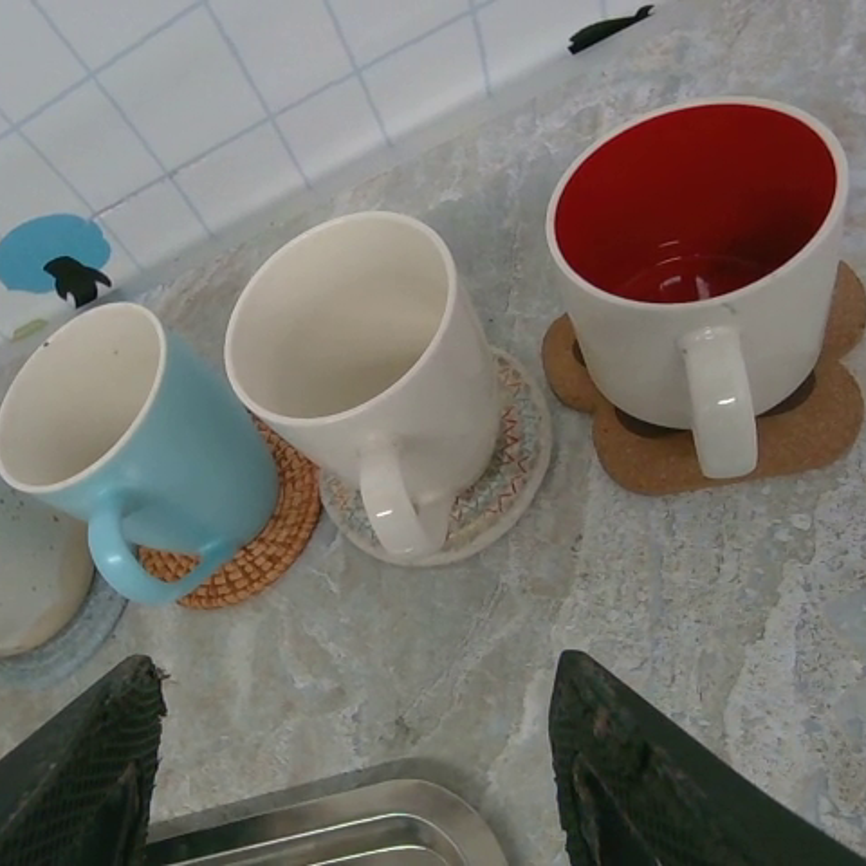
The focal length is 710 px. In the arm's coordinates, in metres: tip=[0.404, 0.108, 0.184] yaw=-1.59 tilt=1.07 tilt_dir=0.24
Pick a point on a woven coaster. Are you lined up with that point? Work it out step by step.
Woven coaster: pixel (253, 543)
Going straight down, the gripper lands at: (586, 798)
Offset right in the image ≈ -0.129 m
Offset up in the image ≈ 0.111 m
Image right, in the arm's axes = (cos(yaw), sin(yaw)) = (cos(-1.59), sin(-1.59)) = (-0.019, -1.000)
Image up, in the arm's axes = (-sin(yaw), cos(yaw)) = (1.000, -0.019)
Move = offset right · image right + offset up · image up = -0.129 · (-0.019, -1.000) + 0.111 · (1.000, -0.019) = (0.113, 0.127) m
Goal = tip + move = (0.404, 0.108) + (0.113, 0.127) = (0.517, 0.235) m
Distance to move = √(0.113² + 0.127²) = 0.170 m
Lined up (within 0.02 m)? 0.170 ≥ 0.02, so no
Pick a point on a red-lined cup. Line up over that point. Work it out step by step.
Red-lined cup: pixel (695, 253)
Going straight down, the gripper lands at: (586, 798)
Offset right in the image ≈ 0.079 m
Offset up in the image ≈ 0.186 m
Image right, in the arm's axes = (cos(yaw), sin(yaw)) = (cos(-1.59), sin(-1.59)) = (-0.019, -1.000)
Image up, in the arm's axes = (-sin(yaw), cos(yaw)) = (1.000, -0.019)
Move = offset right · image right + offset up · image up = 0.079 · (-0.019, -1.000) + 0.186 · (1.000, -0.019) = (0.184, -0.083) m
Goal = tip + move = (0.404, 0.108) + (0.184, -0.083) = (0.588, 0.025) m
Distance to move = √(0.184² + (-0.083)²) = 0.202 m
Lined up to begin with (within 0.02 m)? 0.202 ≥ 0.02, so no
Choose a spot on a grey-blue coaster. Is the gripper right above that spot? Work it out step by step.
Grey-blue coaster: pixel (60, 635)
Going straight down, the gripper lands at: (586, 798)
Offset right in the image ≈ -0.241 m
Offset up in the image ≈ 0.080 m
Image right, in the arm's axes = (cos(yaw), sin(yaw)) = (cos(-1.59), sin(-1.59)) = (-0.019, -1.000)
Image up, in the arm's axes = (-sin(yaw), cos(yaw)) = (1.000, -0.019)
Move = offset right · image right + offset up · image up = -0.241 · (-0.019, -1.000) + 0.080 · (1.000, -0.019) = (0.085, 0.239) m
Goal = tip + move = (0.404, 0.108) + (0.085, 0.239) = (0.489, 0.347) m
Distance to move = √(0.085² + 0.239²) = 0.254 m
Lined up (within 0.02 m)? 0.254 ≥ 0.02, so no
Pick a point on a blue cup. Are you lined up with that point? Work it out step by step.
Blue cup: pixel (138, 453)
Going straight down, the gripper lands at: (586, 798)
Offset right in the image ≈ -0.115 m
Offset up in the image ≈ 0.104 m
Image right, in the arm's axes = (cos(yaw), sin(yaw)) = (cos(-1.59), sin(-1.59)) = (-0.019, -1.000)
Image up, in the arm's axes = (-sin(yaw), cos(yaw)) = (1.000, -0.019)
Move = offset right · image right + offset up · image up = -0.115 · (-0.019, -1.000) + 0.104 · (1.000, -0.019) = (0.106, 0.113) m
Goal = tip + move = (0.404, 0.108) + (0.106, 0.113) = (0.510, 0.221) m
Distance to move = √(0.106² + 0.113²) = 0.155 m
Lined up (within 0.02 m)? 0.155 ≥ 0.02, so no
